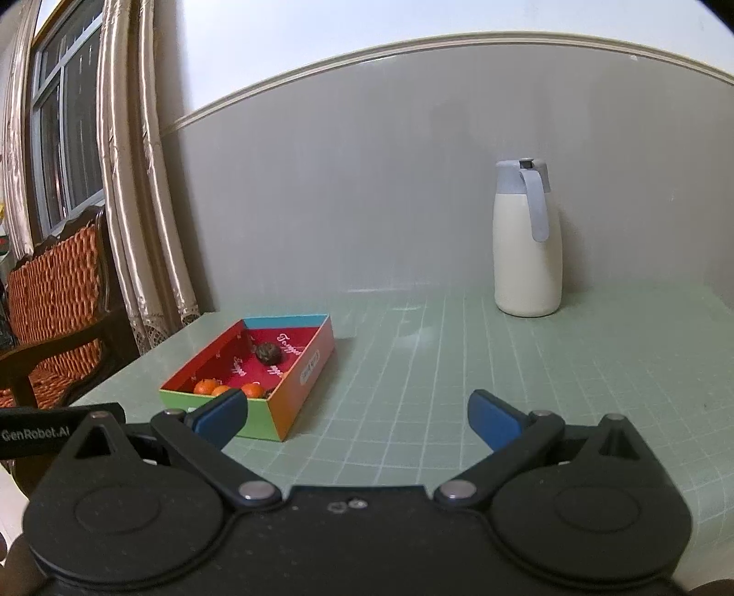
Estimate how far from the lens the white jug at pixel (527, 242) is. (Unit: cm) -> 48.7
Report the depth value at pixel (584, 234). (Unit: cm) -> 56.3
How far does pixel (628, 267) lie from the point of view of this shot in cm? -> 54.7
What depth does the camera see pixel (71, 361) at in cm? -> 92.6
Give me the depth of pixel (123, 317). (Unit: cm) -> 82.6
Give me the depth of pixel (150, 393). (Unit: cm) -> 47.1
